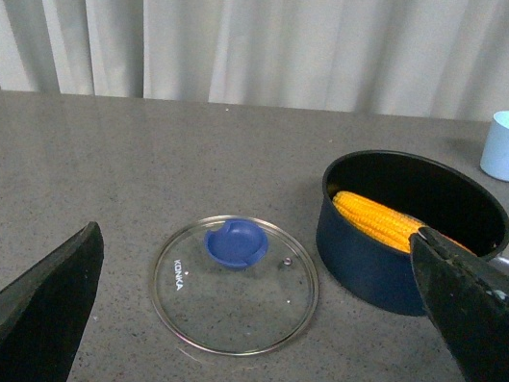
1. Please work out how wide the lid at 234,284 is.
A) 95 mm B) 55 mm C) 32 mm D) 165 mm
D) 165 mm
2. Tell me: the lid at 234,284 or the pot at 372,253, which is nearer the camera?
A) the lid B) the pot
B) the pot
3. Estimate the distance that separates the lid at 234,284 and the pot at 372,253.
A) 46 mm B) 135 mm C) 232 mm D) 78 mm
B) 135 mm
